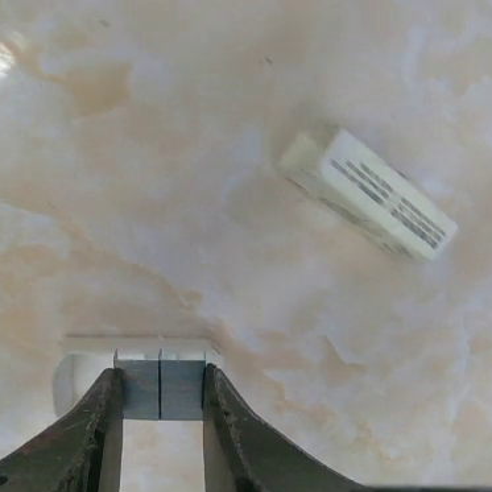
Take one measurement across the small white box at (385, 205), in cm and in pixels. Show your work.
Real size ≈ 6.1 cm
Opposite edges: (296, 138), (442, 248)
Size in pixels = sqrt((442 - 296)^2 + (248 - 138)^2) = 183 px
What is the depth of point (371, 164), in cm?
15.4
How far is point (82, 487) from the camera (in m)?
0.075
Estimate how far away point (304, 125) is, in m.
0.177
